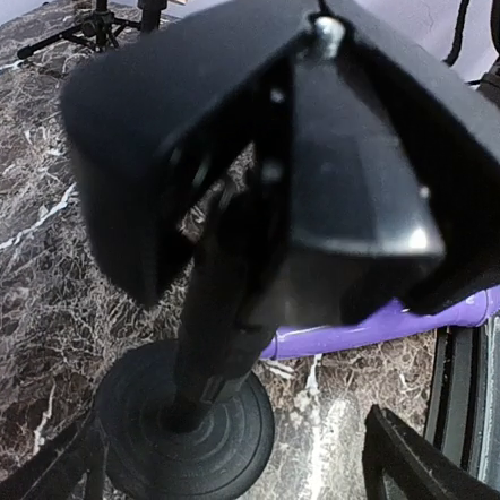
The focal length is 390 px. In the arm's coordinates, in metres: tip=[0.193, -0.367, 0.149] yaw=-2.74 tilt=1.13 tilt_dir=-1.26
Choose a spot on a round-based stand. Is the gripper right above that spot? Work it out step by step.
Round-based stand: pixel (214, 460)
Where the gripper would land: (235, 436)
Error right in the picture ≈ 0.013 m, ignoring height (the point only appears left of the landing spot because of the viewpoint)
Error up in the picture ≈ 0.008 m, ignoring height (the point only appears below the landing spot because of the viewpoint)
Picture right, in the arm's axes = (cos(yaw), sin(yaw)) = (cos(-2.74), sin(-2.74)) = (-0.920, -0.391)
Picture up, in the arm's axes = (-sin(yaw), cos(yaw)) = (0.391, -0.920)
Move = error right × picture right + error up × picture up = 0.013 × (-0.920, -0.391) + 0.008 × (0.391, -0.920) = (-0.009, -0.012) m
Goal = tip + move = (0.193, -0.367) + (-0.009, -0.012) = (0.184, -0.379) m
Distance to move = √((-0.009)² + (-0.012)²) = 0.015 m
Lined up (within 0.02 m)? 0.015 < 0.02, so yes
